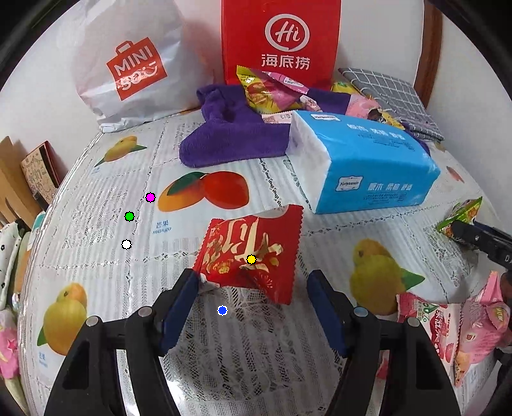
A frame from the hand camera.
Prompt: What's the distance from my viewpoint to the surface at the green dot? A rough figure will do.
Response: approximately 151 mm

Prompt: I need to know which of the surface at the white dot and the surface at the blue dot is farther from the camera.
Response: the surface at the white dot

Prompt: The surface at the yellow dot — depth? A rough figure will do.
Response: approximately 94 mm

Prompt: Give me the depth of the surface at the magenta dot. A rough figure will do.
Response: approximately 165 mm

